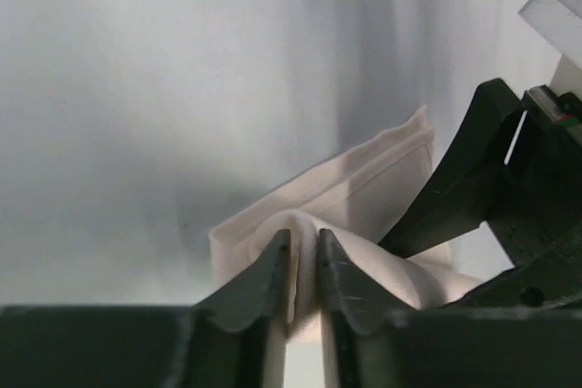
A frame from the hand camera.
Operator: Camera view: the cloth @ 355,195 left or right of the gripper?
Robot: Right.
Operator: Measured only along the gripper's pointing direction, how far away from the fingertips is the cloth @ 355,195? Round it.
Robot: 5 cm.
